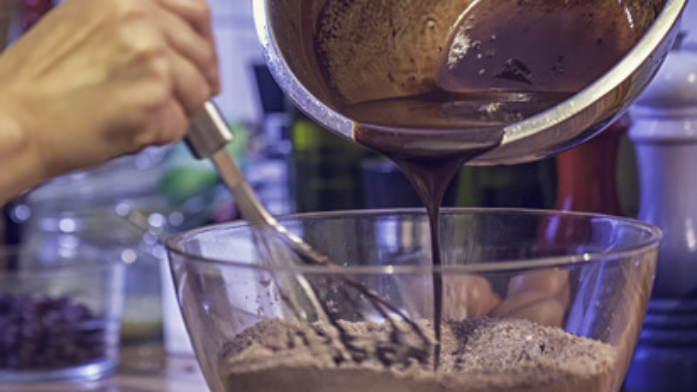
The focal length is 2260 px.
Camera distance of the jar of chocolate chip near (41, 313)?
1.58 m
Who's closer to the camera, the whisk near (283, 239) or the wooden pepper grinder near (684, 228)?
the whisk
From where this photo was taken, how far away is the spot at pixel (413, 386)?
1.06 m
I want to know how far the spot at pixel (657, 120) is from the camera.
1.41 m
I need the actual distance from the wooden pepper grinder near (684, 228) to the jar of chocolate chip near (41, 313), not the on-screen one.
0.45 m
Give an estimate of the distance between the spot at pixel (623, 5) and the whisk near (283, 239).
0.23 m
Check whether the distance from the camera to the spot at pixel (415, 24) is below 0.9 m. Yes or no?
no
In this picture, how far from the camera is the spot at pixel (623, 5)?
1.22 m
